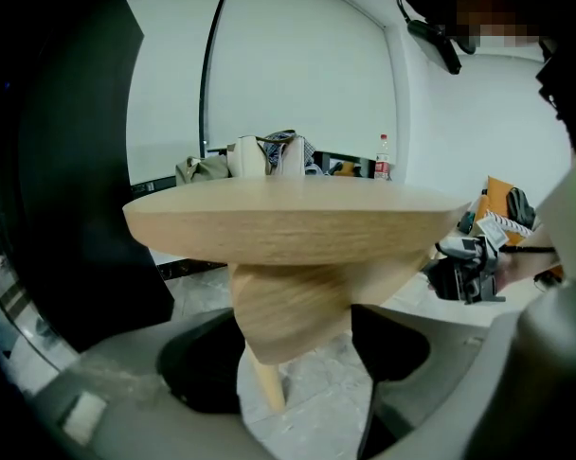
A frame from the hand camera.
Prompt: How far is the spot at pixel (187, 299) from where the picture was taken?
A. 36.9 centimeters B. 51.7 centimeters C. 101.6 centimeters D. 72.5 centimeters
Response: B. 51.7 centimeters

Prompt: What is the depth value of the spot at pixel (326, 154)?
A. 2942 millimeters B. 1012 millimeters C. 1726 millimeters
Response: B. 1012 millimeters

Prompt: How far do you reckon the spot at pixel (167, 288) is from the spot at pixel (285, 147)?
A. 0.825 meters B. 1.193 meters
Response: A. 0.825 meters

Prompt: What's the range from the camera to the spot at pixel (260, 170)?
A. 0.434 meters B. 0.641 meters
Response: B. 0.641 meters

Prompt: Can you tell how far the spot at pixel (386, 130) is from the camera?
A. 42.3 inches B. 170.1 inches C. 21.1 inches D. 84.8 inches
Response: A. 42.3 inches

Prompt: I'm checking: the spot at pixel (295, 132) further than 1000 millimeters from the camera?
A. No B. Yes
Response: A. No

